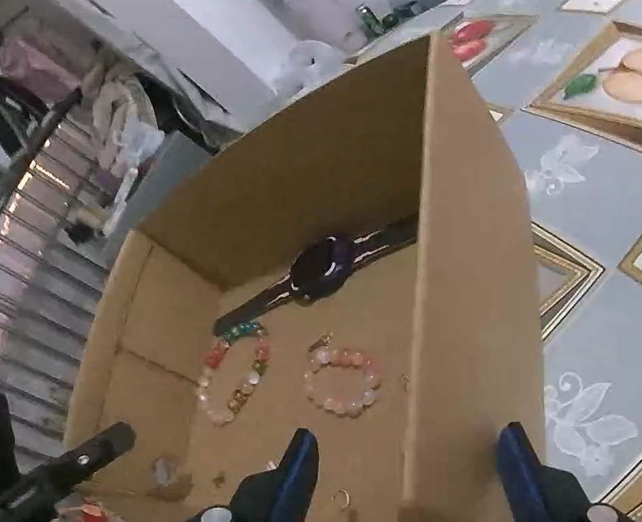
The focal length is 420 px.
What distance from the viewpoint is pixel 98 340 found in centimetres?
29.9

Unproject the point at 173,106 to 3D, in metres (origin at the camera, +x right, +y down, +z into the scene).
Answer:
(-0.760, -0.784, 1.930)

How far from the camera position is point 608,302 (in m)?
0.160

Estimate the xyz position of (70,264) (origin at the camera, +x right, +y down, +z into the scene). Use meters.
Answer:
(-1.560, -0.048, 2.280)

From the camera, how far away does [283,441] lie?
0.252 meters

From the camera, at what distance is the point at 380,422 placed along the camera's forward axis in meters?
0.211

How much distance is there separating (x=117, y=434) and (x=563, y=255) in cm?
27.9

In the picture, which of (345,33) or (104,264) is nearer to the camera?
(345,33)

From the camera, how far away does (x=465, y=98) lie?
0.165m

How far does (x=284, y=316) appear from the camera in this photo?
12.51 inches

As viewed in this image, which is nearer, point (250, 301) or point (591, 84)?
point (591, 84)

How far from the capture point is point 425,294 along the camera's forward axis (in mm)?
101

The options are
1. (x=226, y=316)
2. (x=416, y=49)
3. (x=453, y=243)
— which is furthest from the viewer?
(x=226, y=316)

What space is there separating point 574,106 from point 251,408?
0.309m

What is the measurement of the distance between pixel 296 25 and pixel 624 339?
7.111 feet

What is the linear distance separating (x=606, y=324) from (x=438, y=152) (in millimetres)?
113

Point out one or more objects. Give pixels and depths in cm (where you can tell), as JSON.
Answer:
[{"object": "multicoloured bead bracelet", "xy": [235, 375]}, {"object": "open cardboard box", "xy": [470, 327], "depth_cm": 11.5}, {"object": "dark watch", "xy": [327, 269], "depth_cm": 28.8}, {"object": "pink bead bracelet", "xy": [344, 382]}]

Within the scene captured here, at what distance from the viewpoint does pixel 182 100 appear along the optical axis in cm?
188.0
